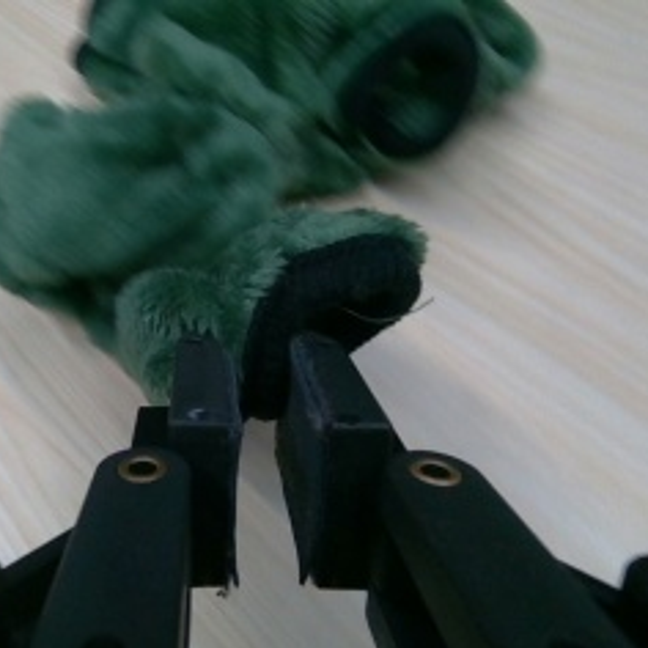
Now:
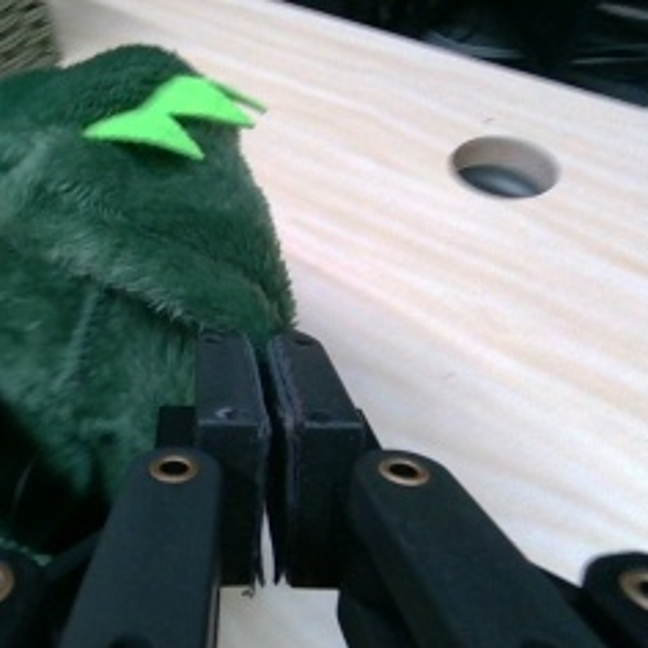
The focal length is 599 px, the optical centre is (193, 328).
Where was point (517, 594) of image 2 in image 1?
on the gripper
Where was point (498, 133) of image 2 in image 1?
out of view
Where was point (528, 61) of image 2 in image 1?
out of view
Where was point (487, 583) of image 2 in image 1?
on the gripper
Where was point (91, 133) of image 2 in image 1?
out of view
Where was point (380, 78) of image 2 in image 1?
out of view
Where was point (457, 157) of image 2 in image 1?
out of view
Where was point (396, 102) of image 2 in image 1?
out of view
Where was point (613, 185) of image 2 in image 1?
out of view
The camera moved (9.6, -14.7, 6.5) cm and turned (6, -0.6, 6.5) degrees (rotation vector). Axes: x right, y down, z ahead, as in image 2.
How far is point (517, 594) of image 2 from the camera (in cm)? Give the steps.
Match in image 1: it moves with the camera, so can't triangulate
Estimated depth ≈ 4.9 cm
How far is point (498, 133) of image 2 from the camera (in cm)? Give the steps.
Match in image 1: out of view, so can't triangulate
Estimated depth ≈ 31.3 cm
